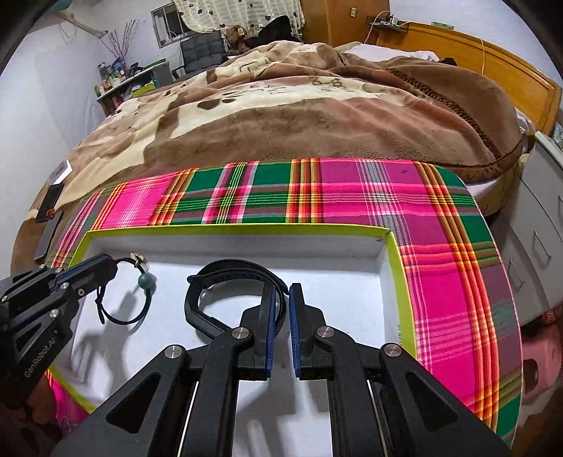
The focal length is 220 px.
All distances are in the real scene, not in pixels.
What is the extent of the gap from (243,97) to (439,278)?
2.042 feet

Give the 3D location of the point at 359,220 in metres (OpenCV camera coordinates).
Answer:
(0.065, -0.012, 0.169)

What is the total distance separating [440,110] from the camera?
382 millimetres

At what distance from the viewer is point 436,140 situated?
331 millimetres

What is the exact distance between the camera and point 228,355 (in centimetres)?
6.6

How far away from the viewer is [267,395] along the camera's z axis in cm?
10.1

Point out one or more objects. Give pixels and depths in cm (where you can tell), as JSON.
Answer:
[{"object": "small gold charm", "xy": [136, 258], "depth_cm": 15.2}, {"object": "white tray", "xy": [390, 266], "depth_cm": 11.8}, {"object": "hair tie", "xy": [121, 316]}, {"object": "black wristband", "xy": [225, 266], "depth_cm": 13.5}, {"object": "teal bead", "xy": [146, 280], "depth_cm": 14.4}]

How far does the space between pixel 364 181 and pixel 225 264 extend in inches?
5.90

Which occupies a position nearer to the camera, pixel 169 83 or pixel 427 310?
pixel 427 310

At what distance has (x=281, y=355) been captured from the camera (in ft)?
0.376

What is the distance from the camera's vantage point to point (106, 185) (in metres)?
0.396

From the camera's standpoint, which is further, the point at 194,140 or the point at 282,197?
the point at 194,140

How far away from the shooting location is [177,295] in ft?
0.475

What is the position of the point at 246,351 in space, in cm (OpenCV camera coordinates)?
(-1.3, 4.4, 7.3)

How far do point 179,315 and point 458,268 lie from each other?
21.7cm

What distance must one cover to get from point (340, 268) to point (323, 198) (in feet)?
0.233

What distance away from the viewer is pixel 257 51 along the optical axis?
0.859 m
